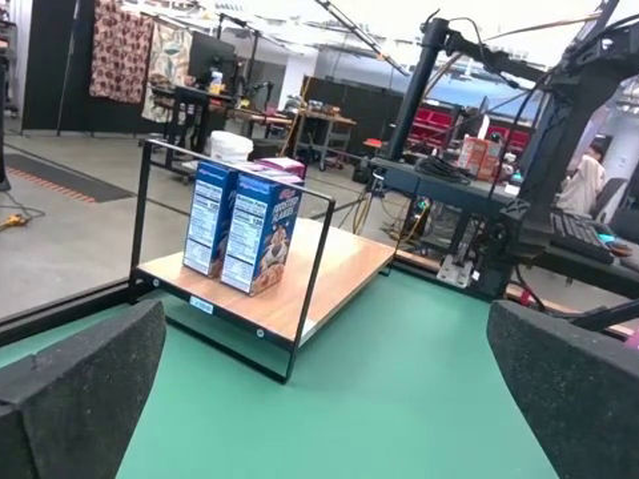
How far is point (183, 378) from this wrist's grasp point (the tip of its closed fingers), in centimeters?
29.4

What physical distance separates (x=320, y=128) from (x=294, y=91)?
0.434m

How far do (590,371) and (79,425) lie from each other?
89 millimetres

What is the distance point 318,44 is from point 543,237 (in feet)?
12.566

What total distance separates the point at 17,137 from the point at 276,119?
253.4 cm

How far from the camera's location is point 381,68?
13.340 feet

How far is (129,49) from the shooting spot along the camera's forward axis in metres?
4.053

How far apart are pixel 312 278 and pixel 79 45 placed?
4528 millimetres

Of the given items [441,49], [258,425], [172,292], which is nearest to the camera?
[258,425]

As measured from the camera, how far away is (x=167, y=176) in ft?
12.981

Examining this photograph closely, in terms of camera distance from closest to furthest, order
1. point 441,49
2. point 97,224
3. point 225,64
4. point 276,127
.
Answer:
point 441,49 → point 97,224 → point 225,64 → point 276,127

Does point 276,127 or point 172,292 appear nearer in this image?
point 172,292

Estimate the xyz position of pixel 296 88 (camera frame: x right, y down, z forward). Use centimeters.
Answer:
(-23.1, -145.5, 415.9)

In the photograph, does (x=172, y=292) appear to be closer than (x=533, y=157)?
Yes

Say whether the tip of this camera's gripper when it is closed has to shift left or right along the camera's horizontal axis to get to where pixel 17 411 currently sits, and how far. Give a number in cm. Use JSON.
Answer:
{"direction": "left", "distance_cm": 4.3}

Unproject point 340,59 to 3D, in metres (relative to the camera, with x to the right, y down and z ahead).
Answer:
(0.186, -1.689, 4.068)

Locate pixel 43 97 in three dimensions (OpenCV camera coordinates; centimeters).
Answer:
(-257.9, -132.5, 383.7)

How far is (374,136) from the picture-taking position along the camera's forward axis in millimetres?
4151

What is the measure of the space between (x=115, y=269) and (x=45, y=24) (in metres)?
2.835

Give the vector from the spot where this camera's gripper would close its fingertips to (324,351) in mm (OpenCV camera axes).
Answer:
(2, 100, 351)

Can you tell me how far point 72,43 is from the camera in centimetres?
381.6

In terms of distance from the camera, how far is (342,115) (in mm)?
4142

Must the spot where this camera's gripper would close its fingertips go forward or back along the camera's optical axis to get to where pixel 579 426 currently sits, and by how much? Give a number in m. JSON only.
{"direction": "back", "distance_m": 0.029}

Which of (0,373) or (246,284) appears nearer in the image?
(0,373)

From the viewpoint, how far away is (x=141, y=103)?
14.368 ft

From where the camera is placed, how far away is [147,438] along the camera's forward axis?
0.951ft

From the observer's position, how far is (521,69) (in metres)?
1.219
